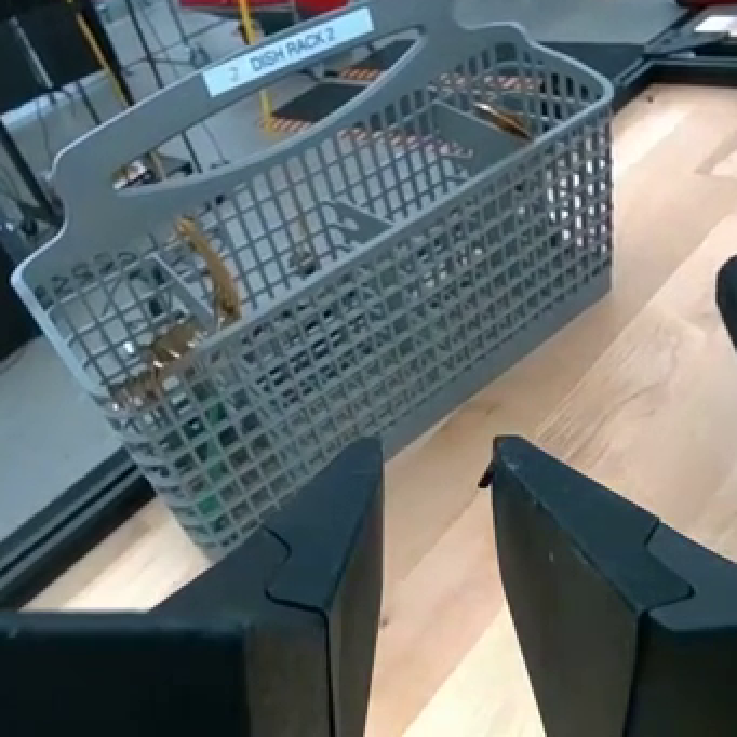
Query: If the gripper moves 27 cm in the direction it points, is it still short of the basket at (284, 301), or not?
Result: No.
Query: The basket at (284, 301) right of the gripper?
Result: No.
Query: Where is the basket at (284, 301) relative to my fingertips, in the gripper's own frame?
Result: Left 4.8 cm; down 2.7 cm; forward 20.1 cm.
